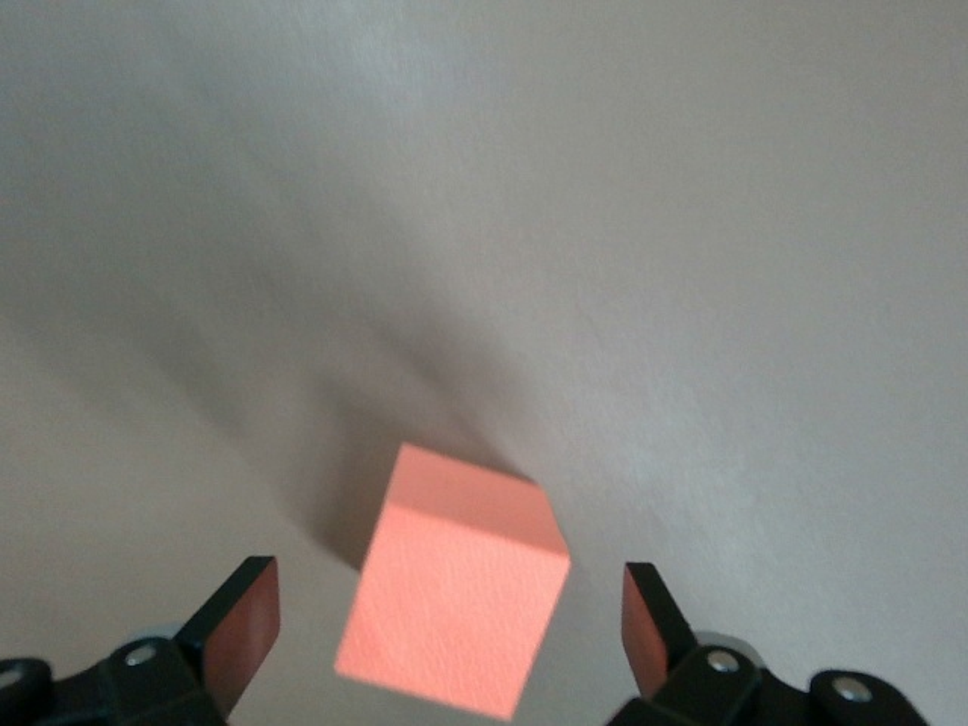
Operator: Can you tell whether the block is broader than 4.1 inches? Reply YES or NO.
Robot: NO
